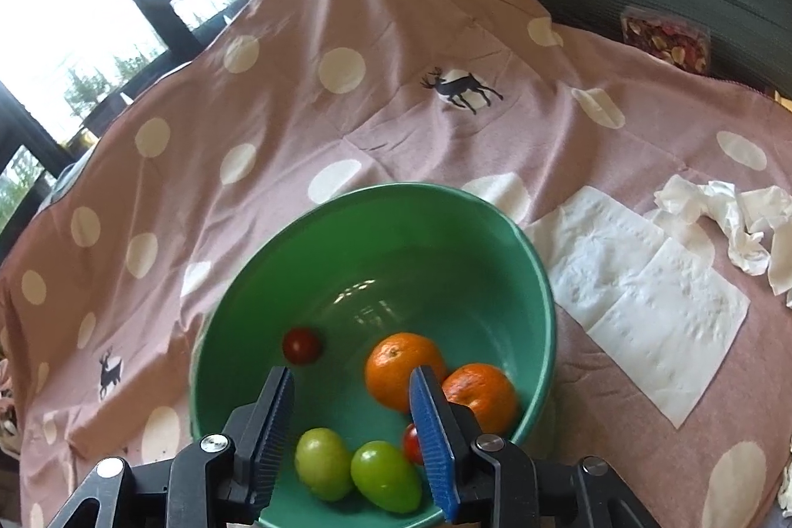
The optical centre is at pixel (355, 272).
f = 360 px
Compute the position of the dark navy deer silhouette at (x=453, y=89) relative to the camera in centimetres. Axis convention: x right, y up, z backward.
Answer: (11.9, 23.6, -38.7)
